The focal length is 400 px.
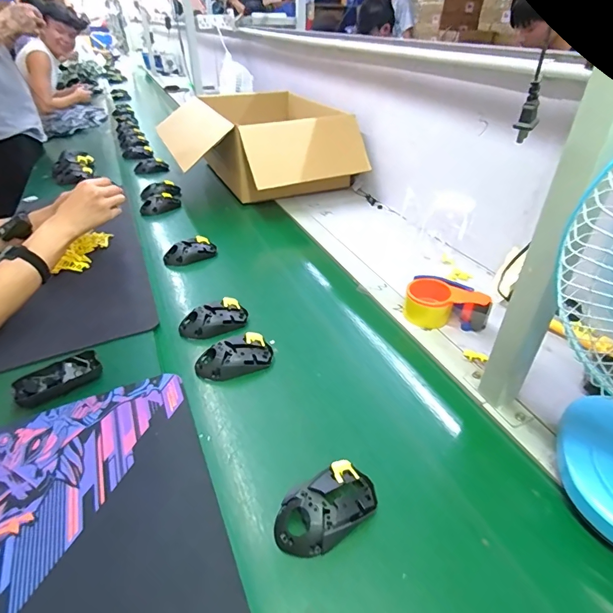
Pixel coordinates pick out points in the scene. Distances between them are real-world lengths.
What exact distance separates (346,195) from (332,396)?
79.9cm

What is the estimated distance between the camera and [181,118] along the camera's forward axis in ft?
4.165

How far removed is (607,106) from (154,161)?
136.7 cm

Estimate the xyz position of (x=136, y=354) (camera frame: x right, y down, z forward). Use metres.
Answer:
(-0.273, 0.077, 0.639)

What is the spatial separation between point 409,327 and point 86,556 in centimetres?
54.2

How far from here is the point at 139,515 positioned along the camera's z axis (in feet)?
1.402

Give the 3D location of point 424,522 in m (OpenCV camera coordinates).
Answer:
(0.125, 0.230, 0.426)

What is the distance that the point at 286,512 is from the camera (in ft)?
1.360

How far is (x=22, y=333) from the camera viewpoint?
2.205ft

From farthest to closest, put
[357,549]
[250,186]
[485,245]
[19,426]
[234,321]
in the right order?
[250,186] → [485,245] → [234,321] → [19,426] → [357,549]

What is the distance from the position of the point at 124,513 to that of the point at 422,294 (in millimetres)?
536

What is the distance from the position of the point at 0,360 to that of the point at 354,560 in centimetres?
59.6

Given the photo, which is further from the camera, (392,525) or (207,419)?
(207,419)

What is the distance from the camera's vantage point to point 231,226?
112.6 centimetres

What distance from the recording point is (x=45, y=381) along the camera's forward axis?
55.5cm

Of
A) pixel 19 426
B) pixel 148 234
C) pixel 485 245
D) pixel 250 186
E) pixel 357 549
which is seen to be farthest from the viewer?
pixel 250 186

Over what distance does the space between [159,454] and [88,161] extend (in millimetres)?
1317

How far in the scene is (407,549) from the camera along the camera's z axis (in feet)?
1.338

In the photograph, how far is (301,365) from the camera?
626mm

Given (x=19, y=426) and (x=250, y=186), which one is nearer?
(x=19, y=426)

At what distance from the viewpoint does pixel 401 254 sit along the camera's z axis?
36.98 inches

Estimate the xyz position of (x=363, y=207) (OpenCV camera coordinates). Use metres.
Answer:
(0.162, -0.281, 1.134)
